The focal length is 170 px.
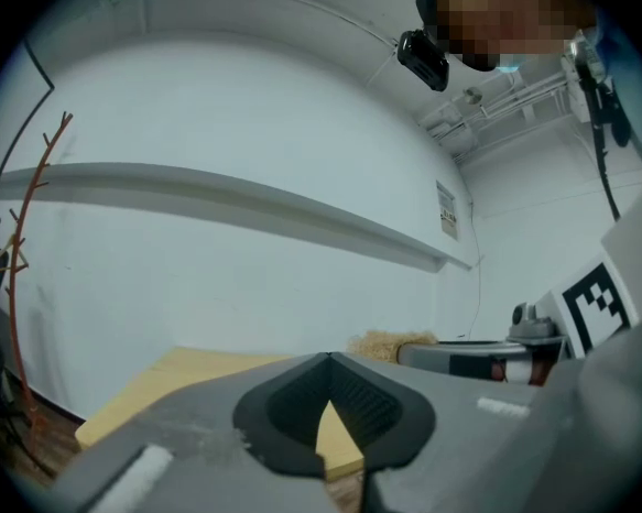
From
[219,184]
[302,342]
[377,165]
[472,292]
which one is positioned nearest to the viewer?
[219,184]

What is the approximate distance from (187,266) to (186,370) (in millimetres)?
409

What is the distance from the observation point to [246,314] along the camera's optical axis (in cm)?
67.3

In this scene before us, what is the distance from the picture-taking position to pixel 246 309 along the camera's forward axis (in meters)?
0.676

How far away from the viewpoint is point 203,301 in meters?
0.603

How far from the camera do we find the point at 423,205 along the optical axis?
111.8cm

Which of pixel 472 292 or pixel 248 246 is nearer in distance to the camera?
pixel 248 246

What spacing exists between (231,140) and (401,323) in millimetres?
1453

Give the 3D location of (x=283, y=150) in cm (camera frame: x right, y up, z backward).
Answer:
(-17.1, 49.3, -69.4)

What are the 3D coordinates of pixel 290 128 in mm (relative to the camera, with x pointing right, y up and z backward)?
(-154, 653, -728)

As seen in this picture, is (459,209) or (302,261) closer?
(302,261)

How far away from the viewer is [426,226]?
3.589 ft

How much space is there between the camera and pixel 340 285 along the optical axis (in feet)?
2.929

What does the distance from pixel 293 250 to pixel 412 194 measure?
0.927m

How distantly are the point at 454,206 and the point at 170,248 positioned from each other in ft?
7.548

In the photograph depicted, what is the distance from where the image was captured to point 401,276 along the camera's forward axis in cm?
111.5

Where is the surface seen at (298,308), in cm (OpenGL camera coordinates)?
(-10.7, -25.4, -77.8)

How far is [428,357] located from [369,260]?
0.915 metres

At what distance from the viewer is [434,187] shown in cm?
126.7

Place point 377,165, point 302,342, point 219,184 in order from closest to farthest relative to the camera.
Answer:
point 219,184, point 302,342, point 377,165

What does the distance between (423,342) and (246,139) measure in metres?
0.893

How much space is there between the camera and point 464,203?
5.273 ft

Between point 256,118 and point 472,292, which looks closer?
point 256,118
